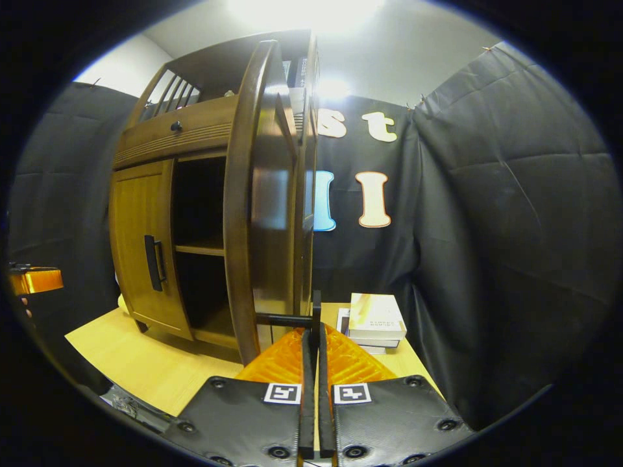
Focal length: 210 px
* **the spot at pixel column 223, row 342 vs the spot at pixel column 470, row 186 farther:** The spot at pixel column 470, row 186.
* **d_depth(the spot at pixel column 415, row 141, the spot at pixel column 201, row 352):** 48.9 cm.
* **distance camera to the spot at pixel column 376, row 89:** 103.5 cm.
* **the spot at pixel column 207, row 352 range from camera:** 48.6 cm.
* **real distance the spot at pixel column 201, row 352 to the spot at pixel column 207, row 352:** 2.2 cm.
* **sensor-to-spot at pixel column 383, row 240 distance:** 103.2 cm.
